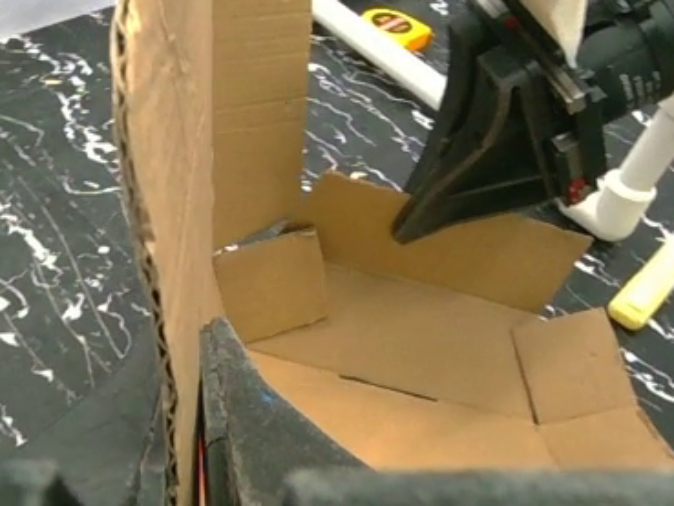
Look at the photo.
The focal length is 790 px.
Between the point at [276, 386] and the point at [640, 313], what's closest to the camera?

The point at [276, 386] sits closer.

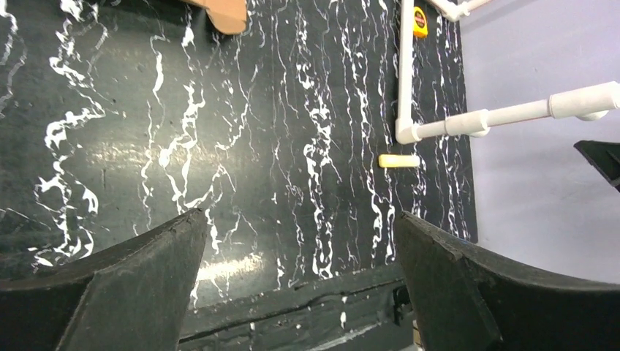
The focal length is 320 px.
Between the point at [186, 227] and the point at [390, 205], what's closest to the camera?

The point at [186, 227] sits closer.

